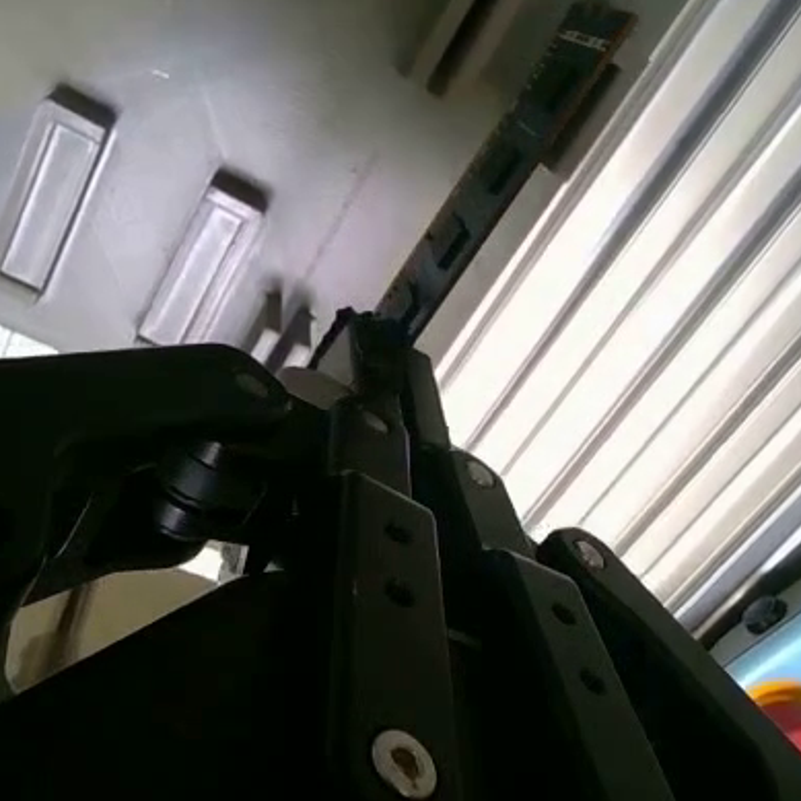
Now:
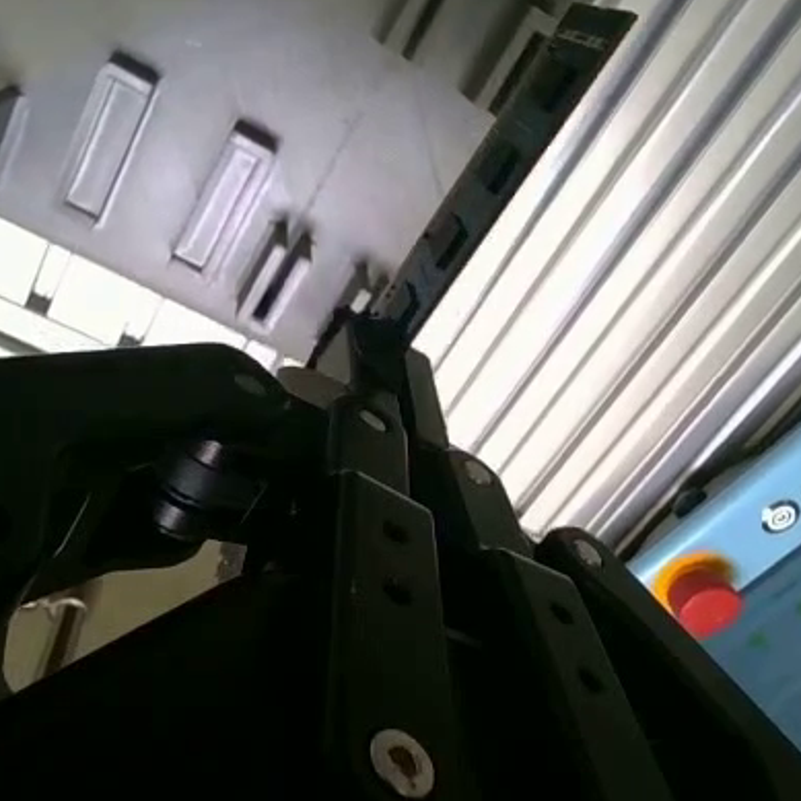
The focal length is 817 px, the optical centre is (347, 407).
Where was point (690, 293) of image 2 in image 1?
[774, 373]
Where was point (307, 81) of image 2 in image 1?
[307, 121]
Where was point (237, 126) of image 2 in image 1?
[216, 179]
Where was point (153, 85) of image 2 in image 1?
[107, 128]
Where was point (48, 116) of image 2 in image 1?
out of view
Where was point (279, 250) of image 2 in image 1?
[269, 335]
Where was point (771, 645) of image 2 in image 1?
out of view
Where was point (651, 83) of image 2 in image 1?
[740, 122]
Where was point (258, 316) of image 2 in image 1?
hidden
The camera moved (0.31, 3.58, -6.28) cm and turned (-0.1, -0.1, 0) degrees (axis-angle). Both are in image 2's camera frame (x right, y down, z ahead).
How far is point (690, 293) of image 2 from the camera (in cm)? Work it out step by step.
Same point in image 1: (774, 373)
Lens distortion: small
With the camera's turn undone = (774, 373) rotated by (0.1, 0.1, 0) degrees = (776, 372)
Parallax in x = 776 - 690 = 86 px
Pixels from centre = 776 - 347 = 429 px
Depth = (focal length × move right - pixels from centre × move ahead) / parallax = (817 × 0.31 - 429 × (-6.28)) / 86 = (253.27 - (-2694.12)) / 86 = 2947.39 / 86 = 34.3 cm
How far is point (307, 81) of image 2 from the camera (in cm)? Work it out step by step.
Same point in image 1: (307, 121)
Lens distortion: small
With the camera's turn undone = (307, 121) rotated by (0.1, 0.1, 0) degrees = (308, 119)
Parallax in y = 119 - 81 = 38 px
Pixels from centre = 119 - 407 = -288 px
Depth = (focal length × move down - pixels from centre × move ahead) / parallax = (817 × 3.58 - (-288) × (-6.28)) / 38 = (2924.86 - 1808.64) / 38 = 1116.22 / 38 = 29.4 cm
